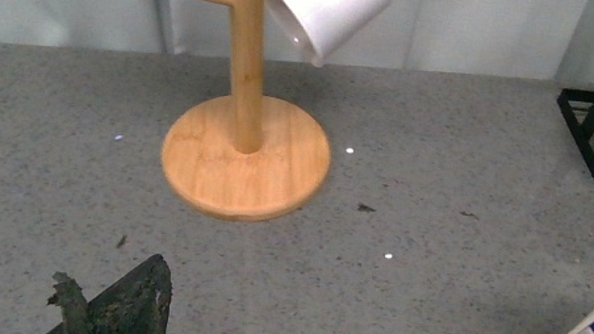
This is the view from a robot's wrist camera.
How big is the gap between the gripper tips and the wooden mug tree?
31.4 centimeters

